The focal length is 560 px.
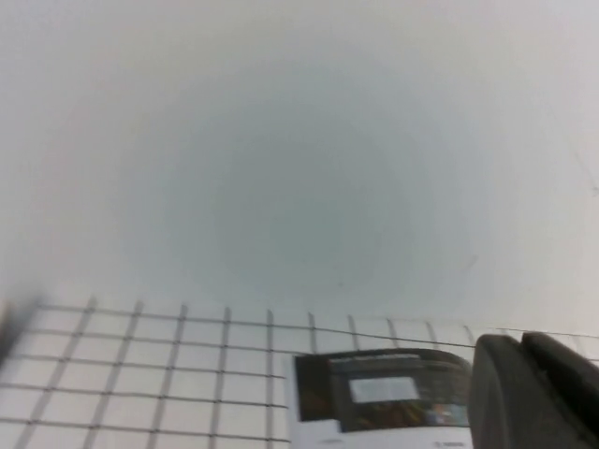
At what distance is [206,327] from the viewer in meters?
0.610

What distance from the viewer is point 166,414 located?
1.635ft

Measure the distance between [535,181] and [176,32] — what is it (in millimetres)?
392

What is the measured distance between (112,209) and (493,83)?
38.2 cm

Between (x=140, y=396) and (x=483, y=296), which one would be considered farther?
(x=483, y=296)

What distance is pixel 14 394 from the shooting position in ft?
1.629

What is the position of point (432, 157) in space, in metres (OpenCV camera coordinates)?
(0.137, -0.075, 0.566)

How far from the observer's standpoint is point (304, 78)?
51.1 centimetres

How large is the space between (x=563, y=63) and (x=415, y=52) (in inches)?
5.79

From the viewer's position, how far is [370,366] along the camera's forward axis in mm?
575

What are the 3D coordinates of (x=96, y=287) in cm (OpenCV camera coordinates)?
(-20.8, 5.8, 59.1)

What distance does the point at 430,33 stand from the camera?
0.506m

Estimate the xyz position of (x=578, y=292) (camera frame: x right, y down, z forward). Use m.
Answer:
(0.339, 0.072, 0.684)

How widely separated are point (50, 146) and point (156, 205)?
10.7 cm

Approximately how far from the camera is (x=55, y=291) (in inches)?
23.08

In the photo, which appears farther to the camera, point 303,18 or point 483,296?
point 483,296

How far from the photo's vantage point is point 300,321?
0.640 m

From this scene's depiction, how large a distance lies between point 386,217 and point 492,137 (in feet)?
0.429

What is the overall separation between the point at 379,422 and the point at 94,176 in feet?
1.134

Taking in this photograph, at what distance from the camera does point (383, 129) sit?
0.544 m
